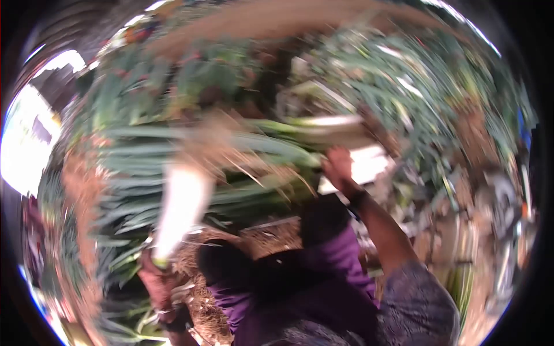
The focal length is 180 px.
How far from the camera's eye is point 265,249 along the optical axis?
725mm

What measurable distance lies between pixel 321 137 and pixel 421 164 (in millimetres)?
710

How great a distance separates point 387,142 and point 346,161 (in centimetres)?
17.8

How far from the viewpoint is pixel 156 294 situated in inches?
9.50

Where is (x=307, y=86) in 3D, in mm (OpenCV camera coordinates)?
(190, -461, 912)

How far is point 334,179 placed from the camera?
0.456 meters

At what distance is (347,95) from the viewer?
83.8 cm

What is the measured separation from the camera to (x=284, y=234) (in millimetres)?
763

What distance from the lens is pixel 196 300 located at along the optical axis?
21.59 inches

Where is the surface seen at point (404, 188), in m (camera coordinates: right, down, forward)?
(0.674, 0.101, 0.725)

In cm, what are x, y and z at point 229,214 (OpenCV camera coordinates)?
(-13.1, 13.6, 50.1)

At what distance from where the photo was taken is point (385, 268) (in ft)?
0.783

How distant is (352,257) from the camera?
349mm

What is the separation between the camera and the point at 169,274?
27.4 cm
